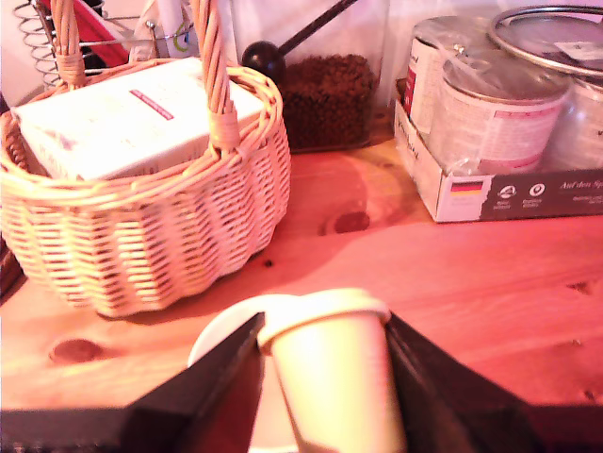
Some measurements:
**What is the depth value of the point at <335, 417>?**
approx. 9.3 cm

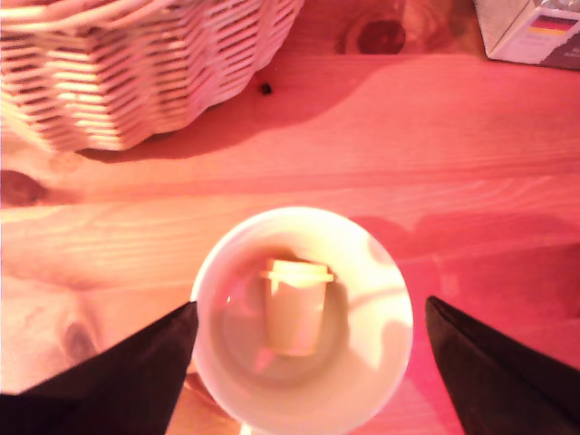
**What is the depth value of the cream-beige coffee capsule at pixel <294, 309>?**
approx. 18.4 cm

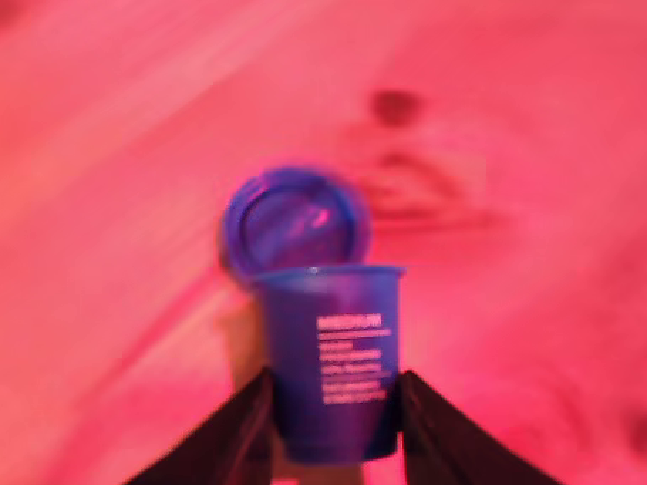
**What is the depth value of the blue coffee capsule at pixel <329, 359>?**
approx. 11.5 cm

